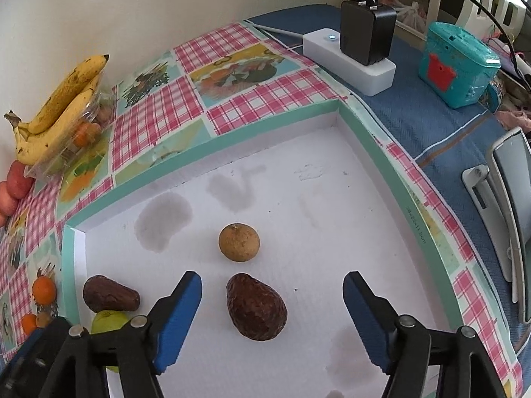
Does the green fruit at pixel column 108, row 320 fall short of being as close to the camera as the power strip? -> No.
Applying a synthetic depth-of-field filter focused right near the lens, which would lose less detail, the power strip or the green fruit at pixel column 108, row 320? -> The green fruit.
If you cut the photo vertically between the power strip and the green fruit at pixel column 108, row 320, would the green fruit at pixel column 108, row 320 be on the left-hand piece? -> Yes.
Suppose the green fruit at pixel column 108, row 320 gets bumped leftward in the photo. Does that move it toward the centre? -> No.
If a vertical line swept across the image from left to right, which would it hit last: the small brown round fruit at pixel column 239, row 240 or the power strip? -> The power strip.
